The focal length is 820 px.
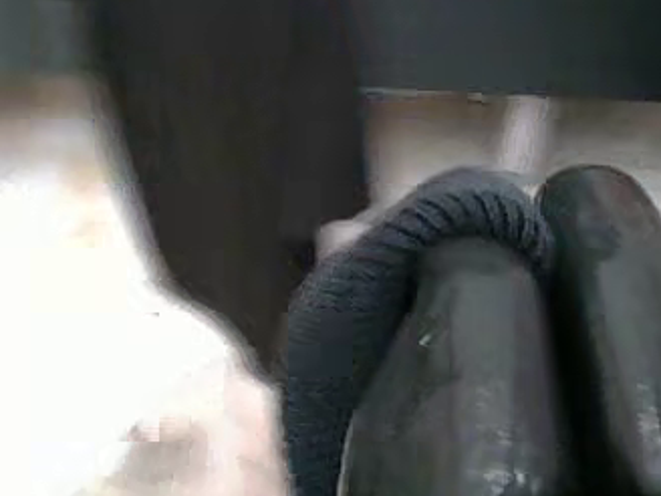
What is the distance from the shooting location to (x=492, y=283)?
7.4cm

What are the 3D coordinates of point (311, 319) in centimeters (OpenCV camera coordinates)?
(-0.2, 0.7, 8.4)

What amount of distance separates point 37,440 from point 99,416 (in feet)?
0.242

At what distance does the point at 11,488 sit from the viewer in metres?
0.954

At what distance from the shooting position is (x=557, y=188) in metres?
0.090

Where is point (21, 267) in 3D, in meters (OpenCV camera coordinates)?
(-0.438, 0.028, 1.222)

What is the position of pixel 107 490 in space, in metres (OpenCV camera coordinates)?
(-0.251, 0.278, 0.956)

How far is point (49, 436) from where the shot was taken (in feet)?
3.303

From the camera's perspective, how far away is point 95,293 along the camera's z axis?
1.190 m

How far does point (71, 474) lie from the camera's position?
0.971m

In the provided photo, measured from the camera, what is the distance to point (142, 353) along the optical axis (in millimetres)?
1108

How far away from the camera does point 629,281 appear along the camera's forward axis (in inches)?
2.72

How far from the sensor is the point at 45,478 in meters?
0.965
